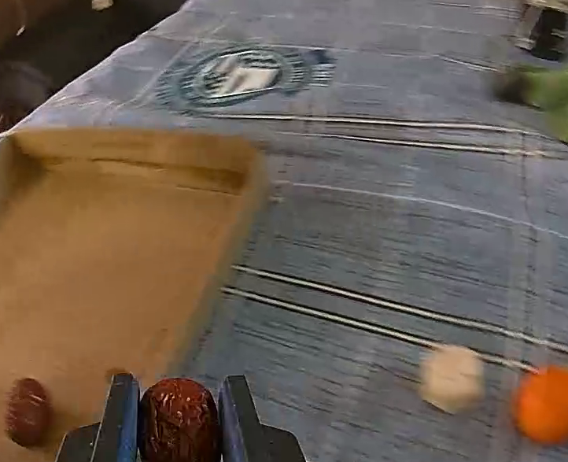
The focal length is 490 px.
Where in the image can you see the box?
(220, 240)

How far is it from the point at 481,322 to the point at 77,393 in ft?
0.639

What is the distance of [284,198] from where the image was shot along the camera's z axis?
0.289 m

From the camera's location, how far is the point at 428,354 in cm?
21.0

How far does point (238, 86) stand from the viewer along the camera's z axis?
39.9 centimetres

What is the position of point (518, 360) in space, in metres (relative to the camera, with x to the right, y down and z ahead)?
(0.113, 0.057, 0.203)

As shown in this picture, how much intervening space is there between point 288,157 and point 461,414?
0.189 metres

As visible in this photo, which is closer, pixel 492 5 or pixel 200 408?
pixel 200 408

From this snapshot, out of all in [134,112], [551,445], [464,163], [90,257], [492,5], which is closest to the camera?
[551,445]

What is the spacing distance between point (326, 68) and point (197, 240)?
0.718 feet

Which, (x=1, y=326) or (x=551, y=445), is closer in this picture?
(x=551, y=445)

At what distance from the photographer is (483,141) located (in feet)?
1.005

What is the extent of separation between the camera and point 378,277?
0.244 meters

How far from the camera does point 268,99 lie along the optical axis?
0.371 metres

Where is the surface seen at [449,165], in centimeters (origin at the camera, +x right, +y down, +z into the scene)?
(10.7, -4.2, 29.4)

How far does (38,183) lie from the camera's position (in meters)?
0.320

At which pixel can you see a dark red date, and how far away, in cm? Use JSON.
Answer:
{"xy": [178, 437], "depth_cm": 9.8}

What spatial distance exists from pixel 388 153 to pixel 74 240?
204 mm

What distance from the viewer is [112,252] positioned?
264 millimetres
